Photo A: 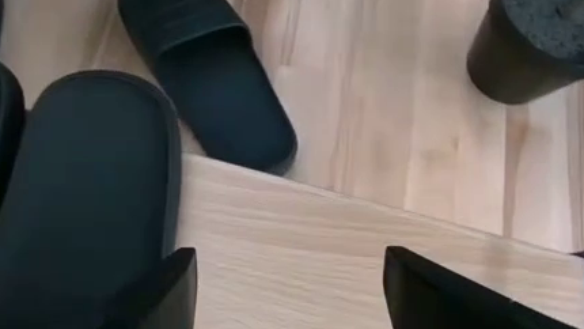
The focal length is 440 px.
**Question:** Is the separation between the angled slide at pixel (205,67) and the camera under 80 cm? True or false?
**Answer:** true

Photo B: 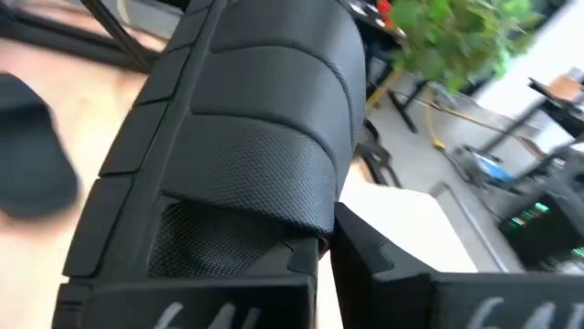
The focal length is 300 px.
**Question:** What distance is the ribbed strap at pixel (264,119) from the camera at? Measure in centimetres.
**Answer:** 9.0

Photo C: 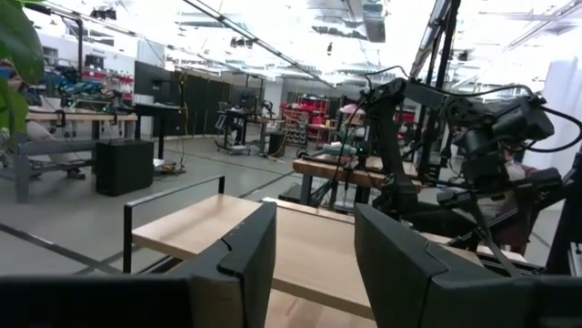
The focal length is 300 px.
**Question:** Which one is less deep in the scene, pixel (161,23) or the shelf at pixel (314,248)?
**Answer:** shelf at pixel (314,248)

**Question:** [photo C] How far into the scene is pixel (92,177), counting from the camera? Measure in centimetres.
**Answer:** 401.6

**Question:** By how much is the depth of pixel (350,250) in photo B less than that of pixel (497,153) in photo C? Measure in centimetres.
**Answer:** 48.0

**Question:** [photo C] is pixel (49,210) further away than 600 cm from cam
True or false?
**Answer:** false

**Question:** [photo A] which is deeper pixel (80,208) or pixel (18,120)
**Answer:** pixel (18,120)

